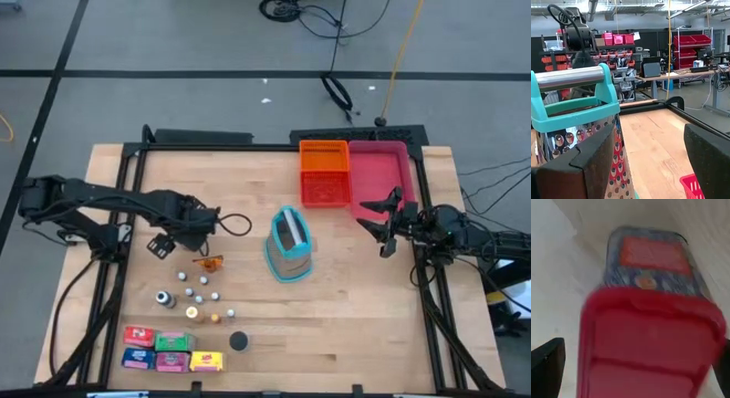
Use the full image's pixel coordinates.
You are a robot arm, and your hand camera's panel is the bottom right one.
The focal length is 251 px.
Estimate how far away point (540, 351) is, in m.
0.089
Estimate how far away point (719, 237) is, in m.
0.142
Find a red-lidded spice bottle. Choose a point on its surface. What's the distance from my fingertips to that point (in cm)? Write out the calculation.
Where the fingertips would meet: pixel (636, 345), depth ≈ 11.0 cm
Red-lidded spice bottle: pixel (649, 352), depth ≈ 8.5 cm
Forward = object depth - fingertip depth = 8.5 - 11.0 = -2.5 cm
Right of the fingertips ≈ 0.2 cm
Down from the fingertips ≈ -0.2 cm
Distance = sqrt(forward^2 + right^2 + down^2) = sqrt((-2.5)^2 + 0.2^2 + (-0.2)^2) = 2.5 cm
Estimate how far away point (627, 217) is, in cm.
13.9
